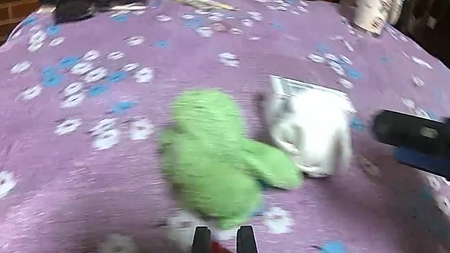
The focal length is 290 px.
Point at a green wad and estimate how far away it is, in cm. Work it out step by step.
Pixel: (217, 157)
Edge pixels: (171, 114), (258, 206)
Span in the image = √((258 − 171)² + (206 − 114)²) = 127 px
Actual span ≈ 7.2 cm
Distance = focal length × actual span / span in the image = 290 × 7.2 / 127 = 16.4 cm
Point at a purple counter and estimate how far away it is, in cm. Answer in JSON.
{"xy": [60, 200], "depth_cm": 17.0}
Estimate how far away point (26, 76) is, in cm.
26.2
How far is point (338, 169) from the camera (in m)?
0.20
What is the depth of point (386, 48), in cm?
50.9
